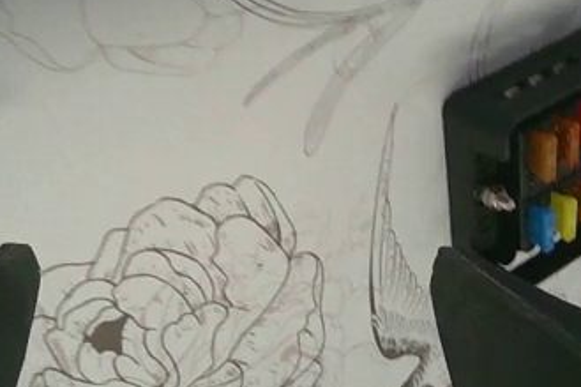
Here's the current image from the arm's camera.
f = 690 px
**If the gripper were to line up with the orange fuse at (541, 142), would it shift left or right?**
right

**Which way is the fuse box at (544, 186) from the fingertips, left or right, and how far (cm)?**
12.6 to the right

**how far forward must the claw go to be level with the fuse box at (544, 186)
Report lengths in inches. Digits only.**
3.5

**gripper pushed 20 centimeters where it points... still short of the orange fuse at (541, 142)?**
No.

